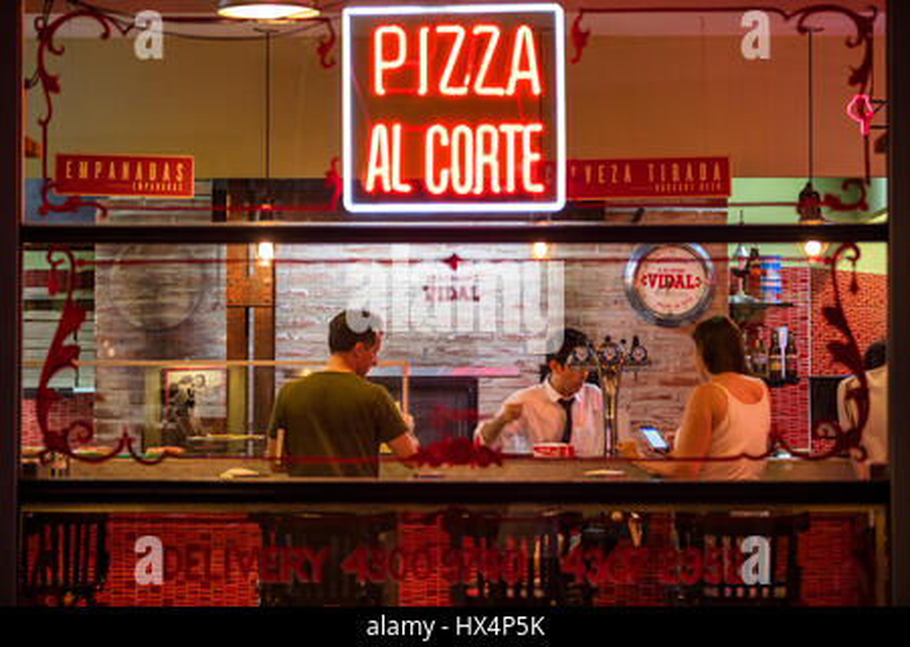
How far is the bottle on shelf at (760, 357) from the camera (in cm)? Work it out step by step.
Edges: (758, 335), (758, 377)
Real span ≈ 30.1 cm
Span in the image = 377 − 335 = 42 px
Focal length ≈ 1150 px
Distance = focal length × real span / span in the image = 1150 × 30.1 / 42 = 824.2 cm
